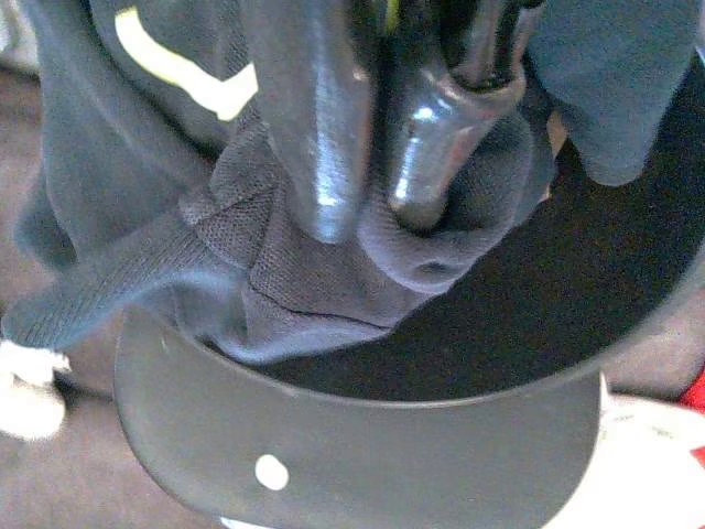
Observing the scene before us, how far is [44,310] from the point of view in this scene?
0.306ft

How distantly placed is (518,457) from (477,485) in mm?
40

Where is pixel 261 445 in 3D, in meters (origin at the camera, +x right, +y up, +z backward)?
(-0.074, -0.141, -0.351)

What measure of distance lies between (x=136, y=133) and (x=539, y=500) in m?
0.382

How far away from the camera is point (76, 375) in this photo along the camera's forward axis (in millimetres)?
808

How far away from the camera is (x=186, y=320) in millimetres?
125

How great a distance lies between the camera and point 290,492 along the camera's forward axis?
34.5cm

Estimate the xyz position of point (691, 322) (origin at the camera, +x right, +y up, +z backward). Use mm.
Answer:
(536, -81, -683)

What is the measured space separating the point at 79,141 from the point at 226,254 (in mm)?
78

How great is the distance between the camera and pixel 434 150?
63mm

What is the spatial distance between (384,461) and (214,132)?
31.3cm

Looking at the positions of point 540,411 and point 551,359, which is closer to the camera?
point 551,359

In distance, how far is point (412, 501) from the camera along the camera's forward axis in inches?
13.70

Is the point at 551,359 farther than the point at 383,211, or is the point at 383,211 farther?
the point at 551,359

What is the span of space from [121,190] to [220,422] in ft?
0.870

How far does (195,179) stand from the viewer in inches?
4.60

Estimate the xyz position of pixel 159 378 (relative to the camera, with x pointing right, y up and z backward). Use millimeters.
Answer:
(-158, -87, -354)

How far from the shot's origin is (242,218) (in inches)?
3.72

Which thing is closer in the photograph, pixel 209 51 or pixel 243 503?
pixel 209 51

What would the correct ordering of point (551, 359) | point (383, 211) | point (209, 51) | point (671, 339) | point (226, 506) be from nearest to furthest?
point (383, 211)
point (209, 51)
point (551, 359)
point (226, 506)
point (671, 339)

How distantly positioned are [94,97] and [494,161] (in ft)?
0.356

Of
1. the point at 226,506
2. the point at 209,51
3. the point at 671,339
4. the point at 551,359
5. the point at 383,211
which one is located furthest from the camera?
the point at 671,339

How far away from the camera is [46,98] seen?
0.438 ft
